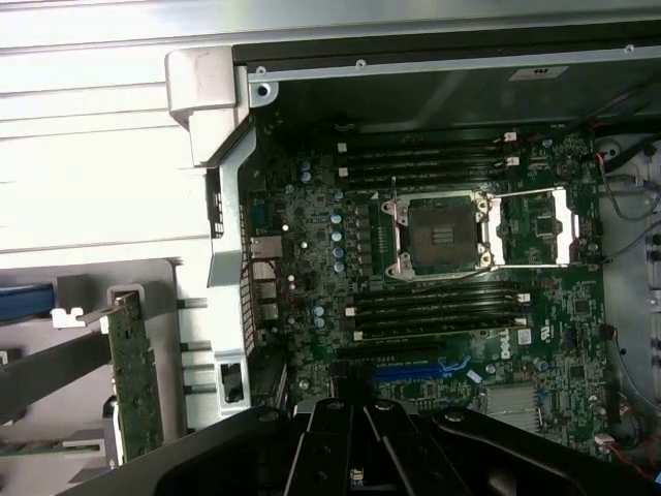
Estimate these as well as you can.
Judging from the image, how far is the motherboard at pixel <309, 238> from the gpu at pixel <132, 377>? 177 mm
Judging from the image, how far is pixel <115, 123> from pixel <572, 432>? 499 mm
Judging from the image, how far is pixel <441, 342> from pixel <590, 17>? 325 mm
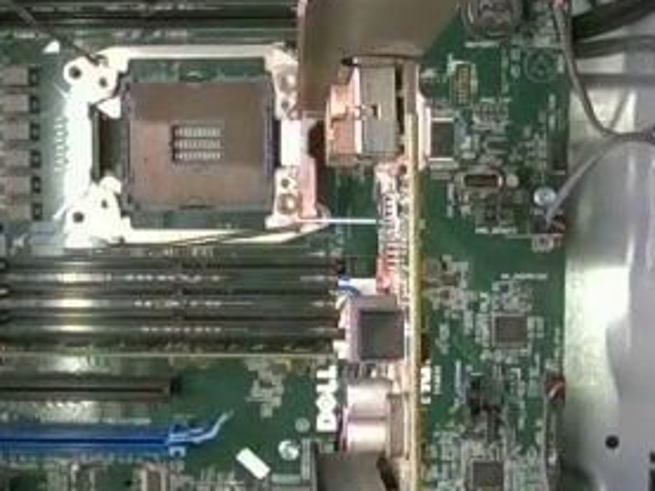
Judging from the image, how far is the gpu at pixel <386, 433> from pixel <509, 38>? 243 mm
Judging from the image, how far is pixel <50, 154> from pixel <580, 352>? 227 mm
Judging from the image, how far is pixel <483, 419> from pixel <199, 383>? 113 mm
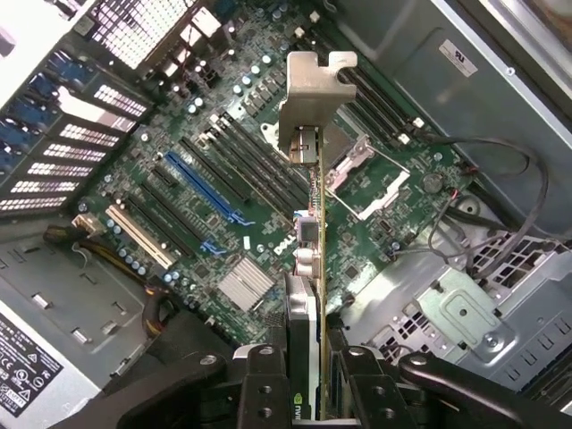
Judging from the image, how far is pixel <455, 286> from the motherboard at pixel <223, 224>? 225 mm
Judging from the image, how far is pixel <444, 181> from pixel <498, 339>? 155 mm
Judging from the image, how far is pixel <108, 130> from pixel <273, 114>? 157 mm
